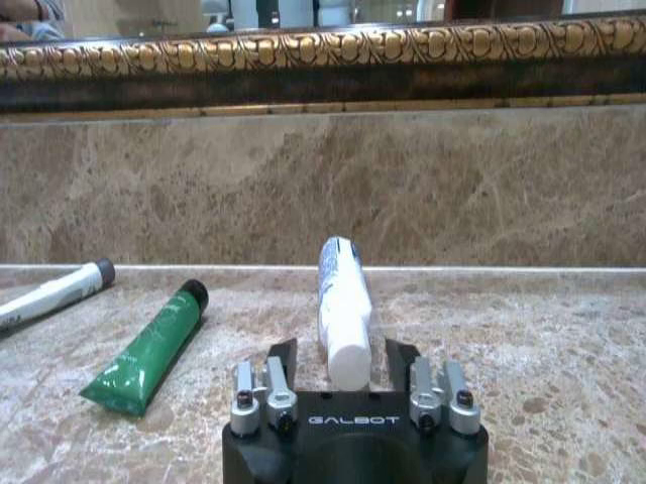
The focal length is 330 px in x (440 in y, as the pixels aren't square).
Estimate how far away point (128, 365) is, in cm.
19.9
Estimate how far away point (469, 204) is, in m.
0.33
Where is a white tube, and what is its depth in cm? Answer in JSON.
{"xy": [340, 296], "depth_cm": 21.8}
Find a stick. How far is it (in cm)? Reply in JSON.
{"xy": [50, 292], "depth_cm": 28.7}
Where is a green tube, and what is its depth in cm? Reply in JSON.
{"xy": [150, 353], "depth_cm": 21.0}
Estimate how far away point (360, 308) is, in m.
0.21
